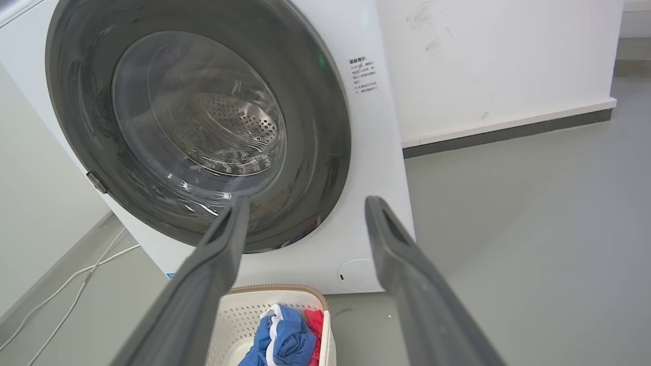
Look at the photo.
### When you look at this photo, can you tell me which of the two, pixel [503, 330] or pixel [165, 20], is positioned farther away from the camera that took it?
pixel [503, 330]

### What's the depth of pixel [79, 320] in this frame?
874 mm

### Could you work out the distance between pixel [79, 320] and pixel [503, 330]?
1182 mm

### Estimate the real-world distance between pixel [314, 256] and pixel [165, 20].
473 mm

